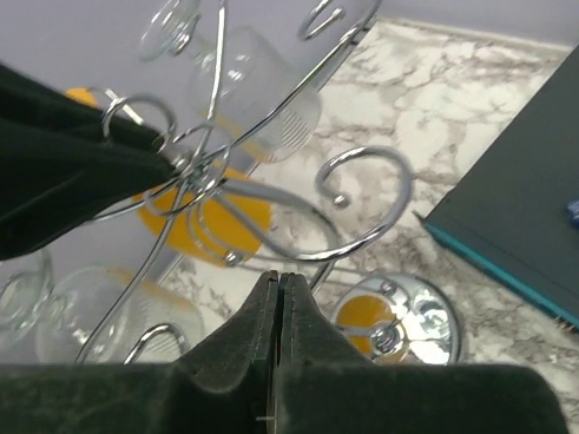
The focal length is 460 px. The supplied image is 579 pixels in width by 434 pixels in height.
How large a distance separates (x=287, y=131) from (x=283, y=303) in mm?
213

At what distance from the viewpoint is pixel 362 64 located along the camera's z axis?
0.69 m

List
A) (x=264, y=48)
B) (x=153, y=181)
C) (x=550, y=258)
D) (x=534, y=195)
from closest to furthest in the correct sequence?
(x=153, y=181), (x=264, y=48), (x=550, y=258), (x=534, y=195)

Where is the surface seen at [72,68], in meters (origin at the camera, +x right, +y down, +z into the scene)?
(-0.251, -0.171, 0.543)

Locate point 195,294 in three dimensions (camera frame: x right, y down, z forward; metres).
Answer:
(-0.130, 0.107, 0.641)

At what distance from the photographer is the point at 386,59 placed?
0.67 m

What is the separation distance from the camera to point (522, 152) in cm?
44.8

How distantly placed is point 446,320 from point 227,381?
40.6 cm

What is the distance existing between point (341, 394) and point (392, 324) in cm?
44.4

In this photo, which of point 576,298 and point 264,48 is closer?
point 264,48

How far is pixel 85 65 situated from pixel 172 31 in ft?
1.10

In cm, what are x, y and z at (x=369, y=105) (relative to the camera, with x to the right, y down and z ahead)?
(11.2, -15.5, 64.3)

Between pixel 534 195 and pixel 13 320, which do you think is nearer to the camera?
pixel 13 320

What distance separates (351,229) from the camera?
0.56 m

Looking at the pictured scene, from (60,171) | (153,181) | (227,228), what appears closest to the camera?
(60,171)

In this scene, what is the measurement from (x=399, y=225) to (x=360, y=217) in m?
0.05

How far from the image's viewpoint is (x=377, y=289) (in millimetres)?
492

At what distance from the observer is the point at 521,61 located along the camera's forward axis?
55.2 centimetres

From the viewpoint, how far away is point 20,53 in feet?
1.66

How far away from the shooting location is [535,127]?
0.45 meters

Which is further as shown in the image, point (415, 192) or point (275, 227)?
point (275, 227)

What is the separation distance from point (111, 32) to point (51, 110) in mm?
420

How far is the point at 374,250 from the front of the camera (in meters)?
0.53
